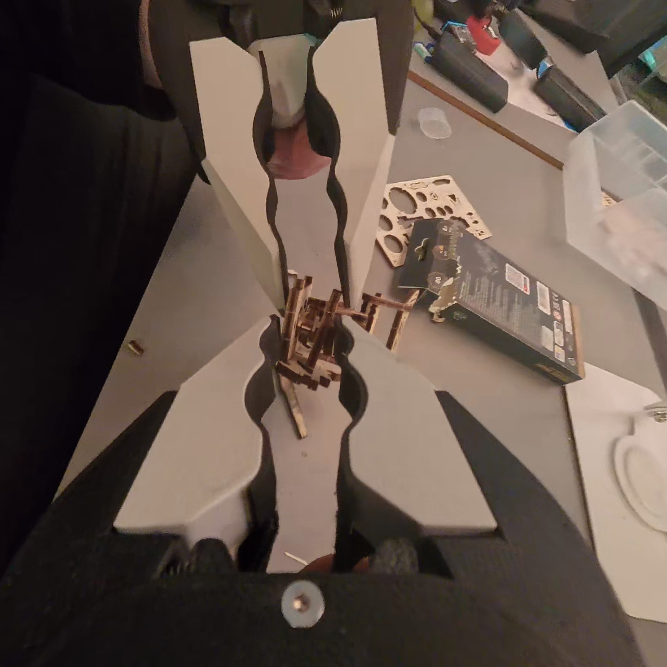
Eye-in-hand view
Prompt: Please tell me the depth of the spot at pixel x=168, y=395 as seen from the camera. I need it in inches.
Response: roughly 3.5 in

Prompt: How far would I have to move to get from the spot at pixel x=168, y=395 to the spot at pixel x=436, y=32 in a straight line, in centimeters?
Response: roughly 68.0 cm

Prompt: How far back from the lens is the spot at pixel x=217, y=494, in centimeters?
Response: roughly 6.5 cm

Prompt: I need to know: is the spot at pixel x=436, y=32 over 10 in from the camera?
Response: yes

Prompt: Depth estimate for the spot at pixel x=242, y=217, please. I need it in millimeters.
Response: roughly 134 mm

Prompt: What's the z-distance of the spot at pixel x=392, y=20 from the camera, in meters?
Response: roughly 0.139 m

